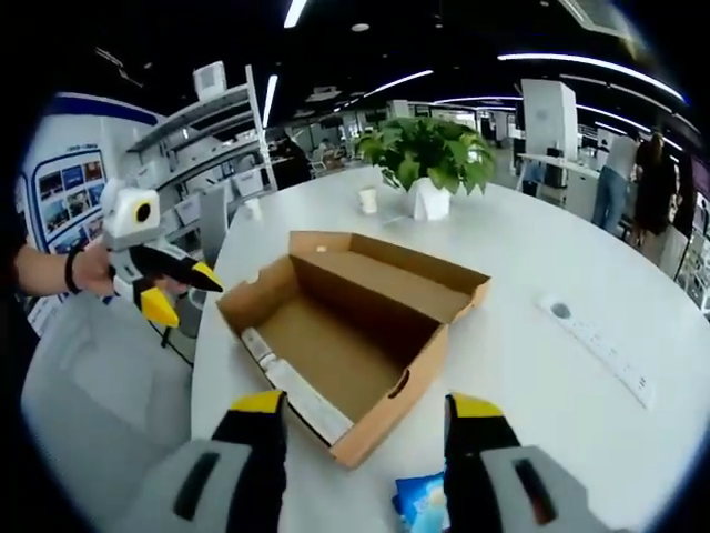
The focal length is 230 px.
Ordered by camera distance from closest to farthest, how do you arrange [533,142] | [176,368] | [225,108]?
[176,368]
[225,108]
[533,142]

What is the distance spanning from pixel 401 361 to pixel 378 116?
6.548 metres

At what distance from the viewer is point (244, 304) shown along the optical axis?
0.346 m

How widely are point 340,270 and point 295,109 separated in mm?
6344

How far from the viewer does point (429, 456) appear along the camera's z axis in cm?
18.3

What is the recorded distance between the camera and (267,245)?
26.51 inches

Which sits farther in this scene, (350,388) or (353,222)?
(353,222)

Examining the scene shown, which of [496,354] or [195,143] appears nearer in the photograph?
[496,354]

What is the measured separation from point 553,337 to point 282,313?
17.58 inches

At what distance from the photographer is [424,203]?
59.9 cm

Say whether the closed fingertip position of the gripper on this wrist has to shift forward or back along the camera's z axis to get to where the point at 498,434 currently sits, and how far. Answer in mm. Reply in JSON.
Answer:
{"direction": "back", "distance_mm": 71}

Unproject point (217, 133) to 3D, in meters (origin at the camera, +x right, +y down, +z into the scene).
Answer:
(-2.183, -2.259, 2.422)

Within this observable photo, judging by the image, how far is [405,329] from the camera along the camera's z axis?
0.260m

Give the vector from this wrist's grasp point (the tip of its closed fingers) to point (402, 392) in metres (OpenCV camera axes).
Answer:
(0.021, 0.036, 0.055)

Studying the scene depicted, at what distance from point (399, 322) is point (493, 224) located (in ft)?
1.585

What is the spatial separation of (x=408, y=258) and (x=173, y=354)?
0.477m

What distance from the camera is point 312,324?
0.362 meters

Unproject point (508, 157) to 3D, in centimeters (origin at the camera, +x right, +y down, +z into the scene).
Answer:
(344.0, -305.8, 417.4)

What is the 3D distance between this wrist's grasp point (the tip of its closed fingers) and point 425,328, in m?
0.118

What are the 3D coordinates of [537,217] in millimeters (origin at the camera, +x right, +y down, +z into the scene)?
(564, -222, 585)

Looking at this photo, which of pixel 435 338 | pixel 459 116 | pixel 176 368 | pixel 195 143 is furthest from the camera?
pixel 459 116

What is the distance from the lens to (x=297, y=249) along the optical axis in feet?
1.316

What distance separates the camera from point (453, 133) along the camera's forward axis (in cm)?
45.6

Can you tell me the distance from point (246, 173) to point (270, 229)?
1.530 metres

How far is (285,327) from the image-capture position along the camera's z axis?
365mm

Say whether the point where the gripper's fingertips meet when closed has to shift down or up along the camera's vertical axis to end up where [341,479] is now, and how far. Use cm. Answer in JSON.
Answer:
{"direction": "down", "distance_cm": 14.0}

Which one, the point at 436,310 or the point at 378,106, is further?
the point at 378,106
